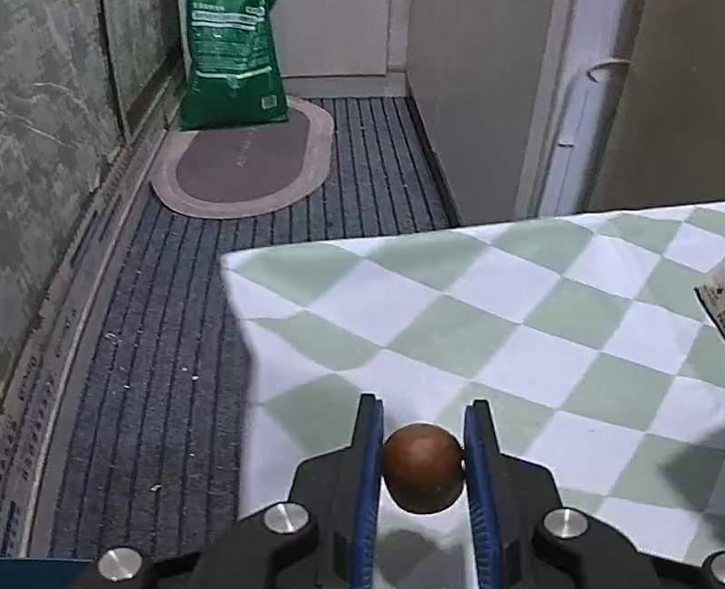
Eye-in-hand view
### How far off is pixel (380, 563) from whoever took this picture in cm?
Approx. 12.5cm.

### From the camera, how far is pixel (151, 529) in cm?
Approx. 57.2cm.

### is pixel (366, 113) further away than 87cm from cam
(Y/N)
Y.

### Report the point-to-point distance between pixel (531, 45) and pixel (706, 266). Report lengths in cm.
Approx. 42.1cm.

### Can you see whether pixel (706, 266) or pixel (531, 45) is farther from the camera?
Pixel (531, 45).

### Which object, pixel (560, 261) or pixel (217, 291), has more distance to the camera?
Pixel (217, 291).

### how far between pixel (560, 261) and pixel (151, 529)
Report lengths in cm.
Approx. 56.7cm.

